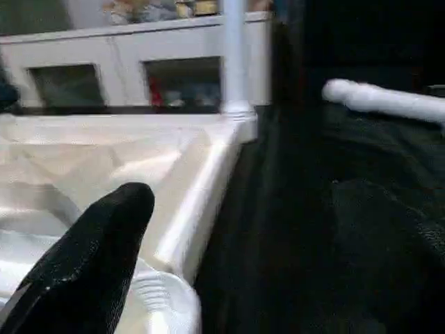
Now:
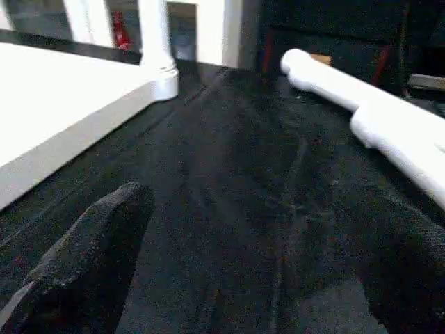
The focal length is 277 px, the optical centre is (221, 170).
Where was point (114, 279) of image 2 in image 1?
on the gripper
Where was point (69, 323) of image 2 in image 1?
on the gripper
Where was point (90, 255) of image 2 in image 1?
on the gripper
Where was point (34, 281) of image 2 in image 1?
on the gripper
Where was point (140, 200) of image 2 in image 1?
on the gripper
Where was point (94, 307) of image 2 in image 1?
on the gripper
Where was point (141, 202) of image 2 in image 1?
on the gripper
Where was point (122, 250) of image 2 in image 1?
on the gripper
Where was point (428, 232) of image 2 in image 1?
on the gripper
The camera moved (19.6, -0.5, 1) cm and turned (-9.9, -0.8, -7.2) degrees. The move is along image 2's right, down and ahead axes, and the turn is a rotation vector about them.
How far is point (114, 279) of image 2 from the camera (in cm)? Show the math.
Match in image 1: it moves with the camera, so can't triangulate
Depth ≈ 7.1 cm
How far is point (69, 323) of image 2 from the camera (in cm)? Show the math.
Match in image 1: it moves with the camera, so can't triangulate
Depth ≈ 5.6 cm
